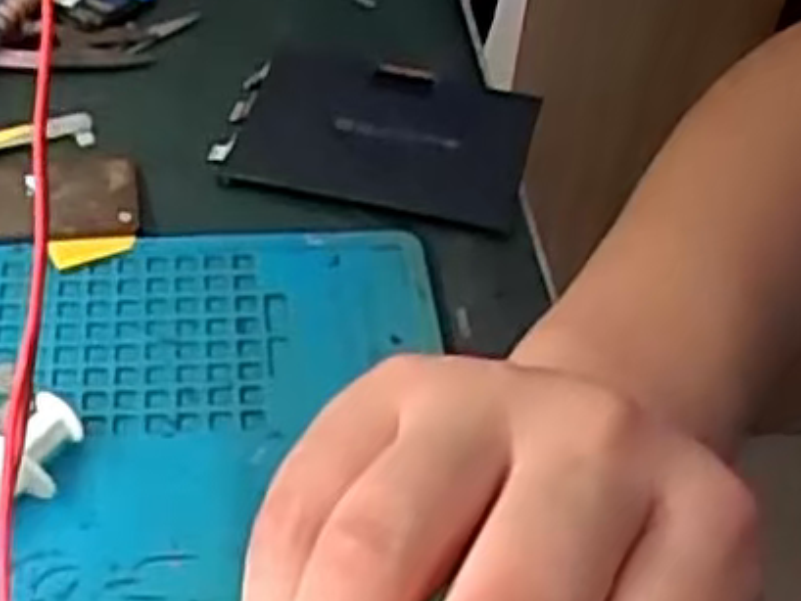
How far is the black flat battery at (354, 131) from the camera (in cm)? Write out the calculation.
Edge pixels: (232, 107), (525, 163)
True span ≈ 9.2 cm
Span in pixels = √((525 − 232)² + (163 − 107)²) = 298 px
Focal length ≈ 1340 px
Distance = focal length × true span / span in pixels = 1340 × 9.2 / 298 = 41.4 cm
